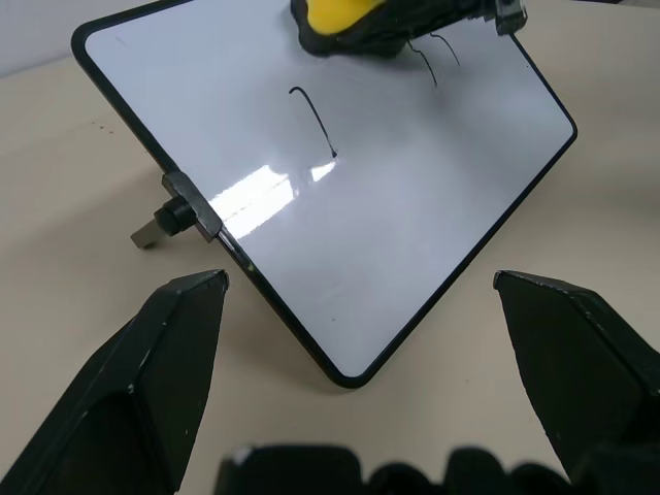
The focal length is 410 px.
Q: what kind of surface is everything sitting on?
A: a plain beige, tabletop-like surface
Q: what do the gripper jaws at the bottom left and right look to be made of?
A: dark plastic or painted metal
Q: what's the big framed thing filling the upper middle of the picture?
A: a whiteboard with a black frame
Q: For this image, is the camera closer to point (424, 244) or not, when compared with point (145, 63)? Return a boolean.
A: False
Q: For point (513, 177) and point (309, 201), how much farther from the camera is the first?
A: About 6.6 centimetres
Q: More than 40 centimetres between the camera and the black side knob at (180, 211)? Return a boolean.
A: False
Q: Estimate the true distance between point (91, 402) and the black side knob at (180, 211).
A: About 11.8 centimetres
